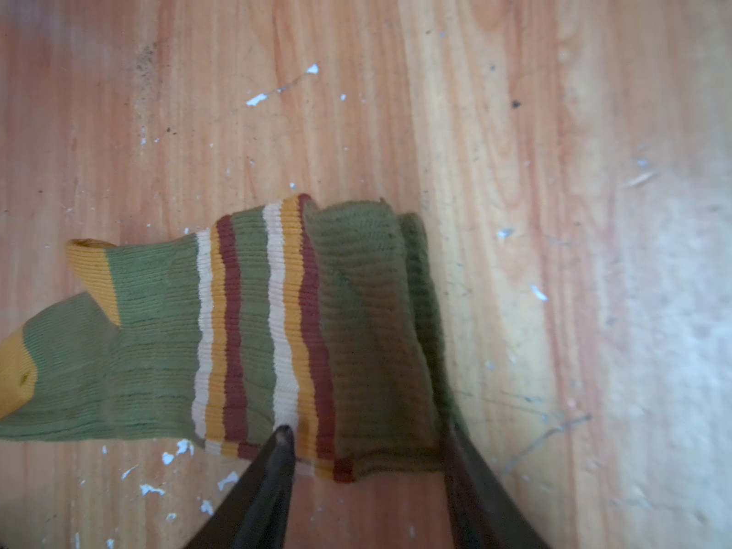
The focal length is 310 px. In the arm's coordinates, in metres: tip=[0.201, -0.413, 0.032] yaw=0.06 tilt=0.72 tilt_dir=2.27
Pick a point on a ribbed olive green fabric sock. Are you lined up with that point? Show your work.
Ribbed olive green fabric sock: at (263, 323)
Spot straight below the gripper: (379, 428)
Gap right in the image: about -0.052 m
Gap up in the image: about 0.031 m
Image right, in the arm's axes = (cos(yaw), sin(yaw)) = (cos(0.06), sin(0.06)) = (0.998, 0.060)
Image up, in the arm's axes = (-sin(yaw), cos(yaw)) = (-0.060, 0.998)
Move = gap right * image right + gap up * image up = -0.052 * (0.998, 0.060) + 0.031 * (-0.060, 0.998) = (-0.054, 0.028) m
New position = tip + move = (0.201, -0.413) + (-0.054, 0.028) = (0.147, -0.385) m
Length of the move = sqrt((-0.054)^2 + 0.028^2) = 0.061 m
Lined up (within 0.02 m)? 0.061 >= 0.02, so no
